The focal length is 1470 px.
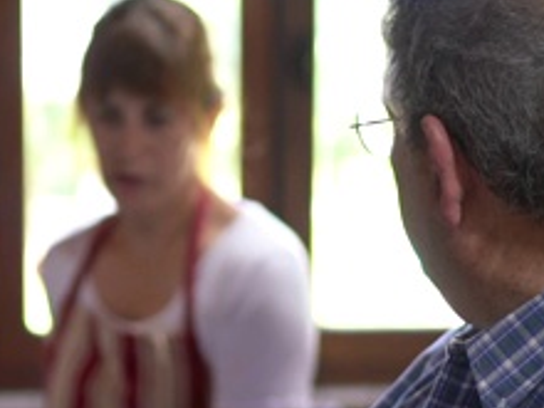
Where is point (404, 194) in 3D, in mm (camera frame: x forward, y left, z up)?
(1104, -98, 7)

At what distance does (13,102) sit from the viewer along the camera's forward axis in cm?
291

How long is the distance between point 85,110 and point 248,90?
113 centimetres

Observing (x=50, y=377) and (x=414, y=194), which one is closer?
(x=414, y=194)

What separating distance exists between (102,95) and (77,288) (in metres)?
0.30

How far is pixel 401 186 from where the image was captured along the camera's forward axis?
1.10 meters

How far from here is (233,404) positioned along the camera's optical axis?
69.1 inches

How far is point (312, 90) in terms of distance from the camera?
3.00 m

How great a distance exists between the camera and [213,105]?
1901mm

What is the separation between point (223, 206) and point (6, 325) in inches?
45.0

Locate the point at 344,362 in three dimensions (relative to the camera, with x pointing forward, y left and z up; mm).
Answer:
(3030, -149, -326)

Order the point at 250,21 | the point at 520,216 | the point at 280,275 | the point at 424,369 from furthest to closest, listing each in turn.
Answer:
the point at 250,21 → the point at 280,275 → the point at 424,369 → the point at 520,216

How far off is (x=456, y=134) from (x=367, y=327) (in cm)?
204

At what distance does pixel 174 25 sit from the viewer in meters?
1.84

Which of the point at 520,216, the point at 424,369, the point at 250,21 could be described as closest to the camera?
the point at 520,216

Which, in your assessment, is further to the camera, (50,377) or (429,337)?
(429,337)

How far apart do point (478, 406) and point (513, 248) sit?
0.46ft

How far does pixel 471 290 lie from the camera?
108cm

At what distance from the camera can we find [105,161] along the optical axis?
1.86 meters

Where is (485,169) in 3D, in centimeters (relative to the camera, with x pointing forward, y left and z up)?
(102, -15, 2)

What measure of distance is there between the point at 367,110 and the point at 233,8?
6.06ft

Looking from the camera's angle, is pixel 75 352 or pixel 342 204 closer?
pixel 75 352

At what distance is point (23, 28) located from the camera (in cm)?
293
